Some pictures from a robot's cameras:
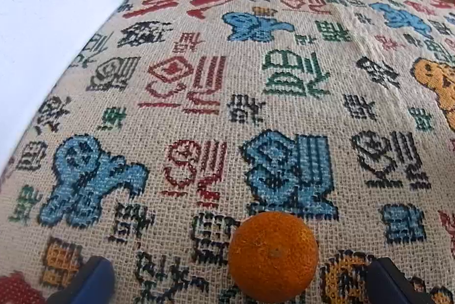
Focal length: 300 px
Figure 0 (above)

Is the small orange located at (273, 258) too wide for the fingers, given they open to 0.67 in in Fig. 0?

yes

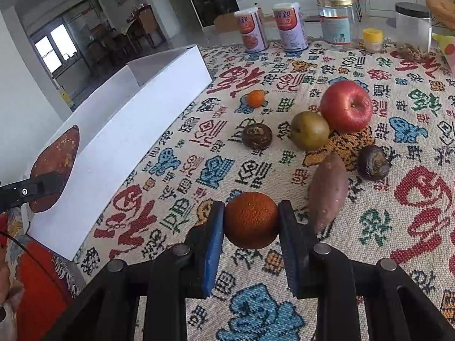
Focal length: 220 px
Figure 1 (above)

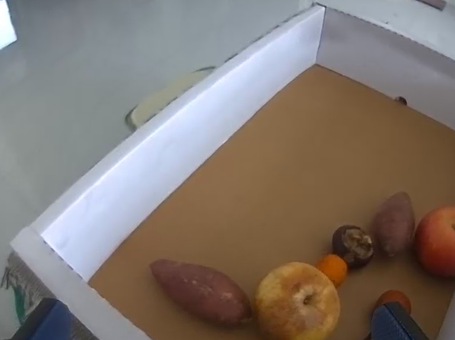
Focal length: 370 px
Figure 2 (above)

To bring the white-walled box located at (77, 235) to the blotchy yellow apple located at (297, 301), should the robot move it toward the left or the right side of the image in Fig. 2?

right

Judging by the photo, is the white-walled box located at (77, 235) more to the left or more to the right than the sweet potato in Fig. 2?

left

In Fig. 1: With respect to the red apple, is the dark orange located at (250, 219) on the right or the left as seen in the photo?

left

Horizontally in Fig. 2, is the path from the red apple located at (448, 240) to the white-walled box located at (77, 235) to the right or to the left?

left

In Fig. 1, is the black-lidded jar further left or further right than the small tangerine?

right

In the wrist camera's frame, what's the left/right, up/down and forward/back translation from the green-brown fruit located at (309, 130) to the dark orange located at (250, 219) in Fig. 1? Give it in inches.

left by 2.7 in, down by 2.2 in, back by 5.6 in

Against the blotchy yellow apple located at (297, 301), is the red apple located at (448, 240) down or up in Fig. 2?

up

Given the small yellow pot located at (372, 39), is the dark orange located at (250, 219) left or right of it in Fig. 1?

left

